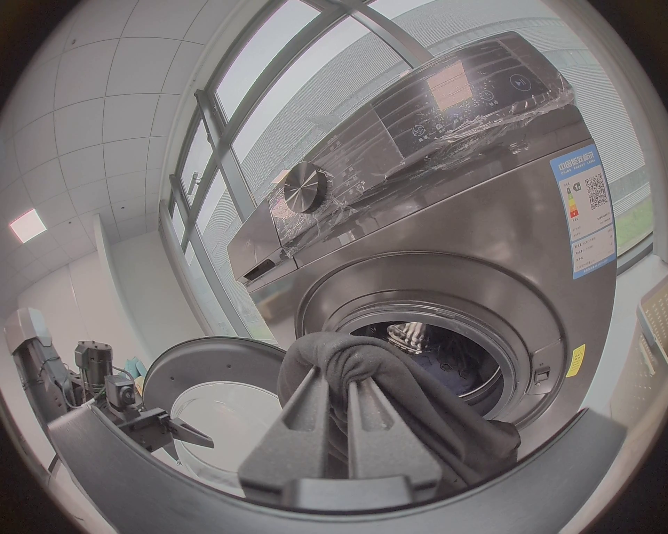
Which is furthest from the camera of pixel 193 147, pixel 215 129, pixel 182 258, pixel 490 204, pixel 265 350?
pixel 182 258

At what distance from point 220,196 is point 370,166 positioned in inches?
79.52

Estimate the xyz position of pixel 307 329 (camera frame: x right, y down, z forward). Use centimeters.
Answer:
(-5.2, 11.9, 32.6)

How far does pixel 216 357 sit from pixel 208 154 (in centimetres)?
211.0

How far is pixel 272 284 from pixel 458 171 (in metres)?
0.311

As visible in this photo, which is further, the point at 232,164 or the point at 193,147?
the point at 193,147

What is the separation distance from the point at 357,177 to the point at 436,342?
48.8 centimetres

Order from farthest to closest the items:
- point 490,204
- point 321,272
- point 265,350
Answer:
point 265,350
point 321,272
point 490,204

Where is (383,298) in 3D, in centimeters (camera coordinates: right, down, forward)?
(6.1, 4.0, 21.8)

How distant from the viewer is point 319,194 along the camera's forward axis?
18.6 centimetres

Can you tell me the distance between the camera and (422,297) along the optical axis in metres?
0.189

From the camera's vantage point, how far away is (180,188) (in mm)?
2147

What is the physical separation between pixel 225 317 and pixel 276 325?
2.621 m

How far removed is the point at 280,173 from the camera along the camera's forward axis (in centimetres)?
116.4

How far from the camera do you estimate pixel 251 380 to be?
0.951ft

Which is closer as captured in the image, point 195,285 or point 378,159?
point 378,159

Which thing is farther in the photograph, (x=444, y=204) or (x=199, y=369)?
(x=199, y=369)

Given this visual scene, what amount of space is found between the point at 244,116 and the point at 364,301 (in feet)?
5.734

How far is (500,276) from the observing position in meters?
0.132

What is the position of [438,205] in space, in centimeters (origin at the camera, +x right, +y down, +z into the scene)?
(9.0, -5.3, 14.1)

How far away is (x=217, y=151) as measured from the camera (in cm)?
125.0

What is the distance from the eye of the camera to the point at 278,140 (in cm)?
108.9

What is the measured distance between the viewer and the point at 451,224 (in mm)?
141
